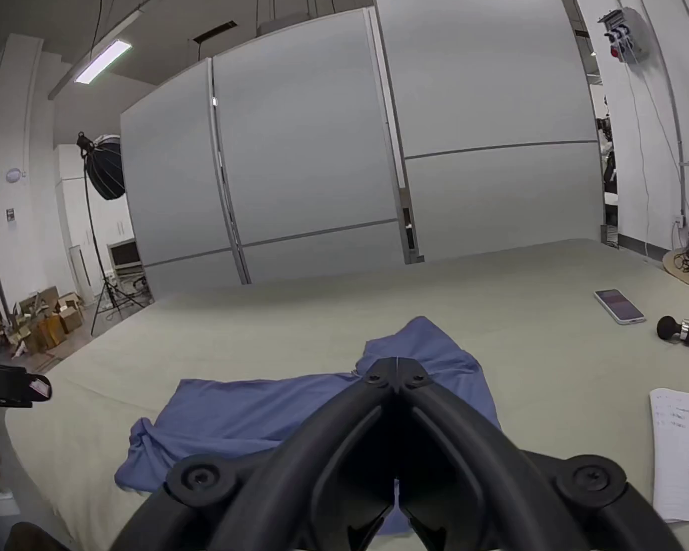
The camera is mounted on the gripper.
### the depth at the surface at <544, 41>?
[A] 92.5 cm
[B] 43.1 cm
A

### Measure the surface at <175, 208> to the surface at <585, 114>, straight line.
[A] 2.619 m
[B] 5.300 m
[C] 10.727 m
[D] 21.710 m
A

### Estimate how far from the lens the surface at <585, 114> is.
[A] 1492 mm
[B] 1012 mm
B

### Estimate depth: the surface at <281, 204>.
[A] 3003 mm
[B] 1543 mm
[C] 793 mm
B

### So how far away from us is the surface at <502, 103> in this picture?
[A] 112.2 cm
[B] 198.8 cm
A

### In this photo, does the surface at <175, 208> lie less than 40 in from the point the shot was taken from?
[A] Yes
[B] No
B

